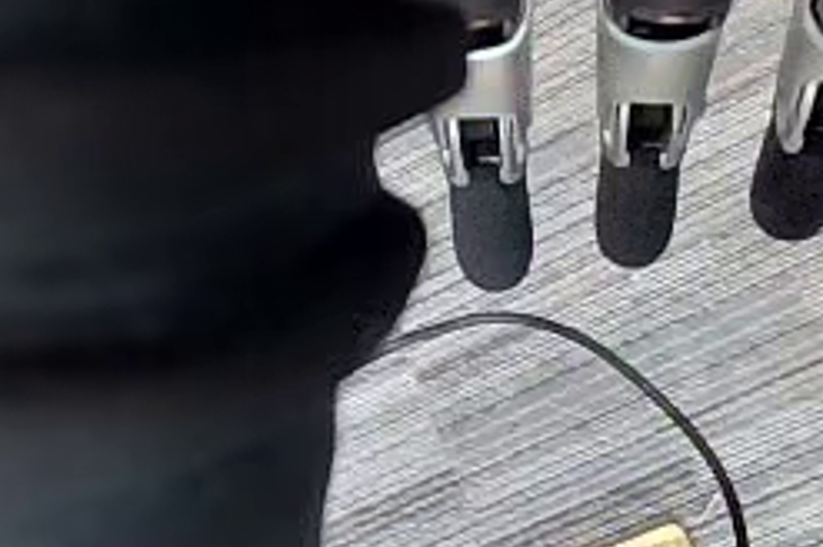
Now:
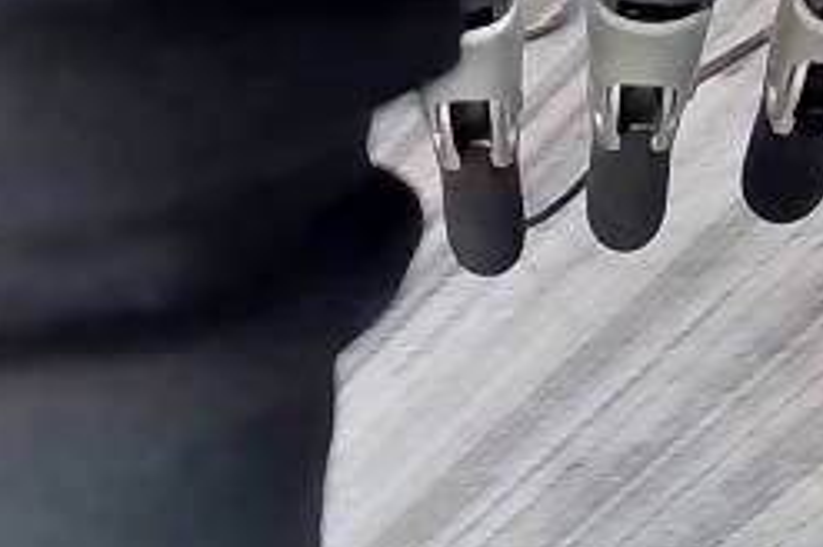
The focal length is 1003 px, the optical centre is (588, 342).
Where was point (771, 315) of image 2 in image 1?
out of view
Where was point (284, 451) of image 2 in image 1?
on the gripper
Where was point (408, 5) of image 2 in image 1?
on the gripper
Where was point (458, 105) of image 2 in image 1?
on the gripper
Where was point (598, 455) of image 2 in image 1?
out of view
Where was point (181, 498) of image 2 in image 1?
on the gripper
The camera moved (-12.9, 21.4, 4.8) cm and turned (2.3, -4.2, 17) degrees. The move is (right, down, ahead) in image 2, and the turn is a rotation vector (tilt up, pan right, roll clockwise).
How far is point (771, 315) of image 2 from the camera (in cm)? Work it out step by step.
In image 1: out of view, so can't triangulate
Estimated depth: about 59.2 cm
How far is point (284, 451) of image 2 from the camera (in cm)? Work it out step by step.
In image 1: it moves with the camera, so can't triangulate
Estimated depth: about 5.3 cm
